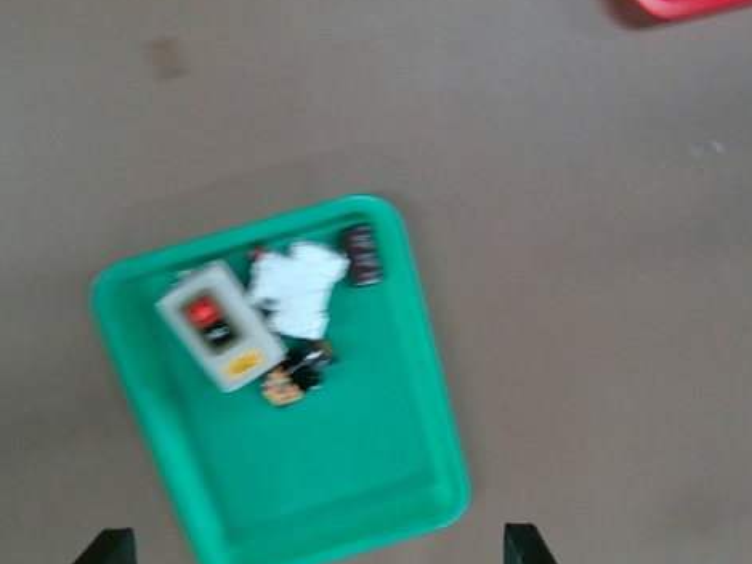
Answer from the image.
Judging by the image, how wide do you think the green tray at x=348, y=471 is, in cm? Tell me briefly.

In reality, the green tray at x=348, y=471 is 26.7 cm wide.

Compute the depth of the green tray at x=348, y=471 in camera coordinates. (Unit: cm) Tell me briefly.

The green tray at x=348, y=471 is at a depth of 60.8 cm.

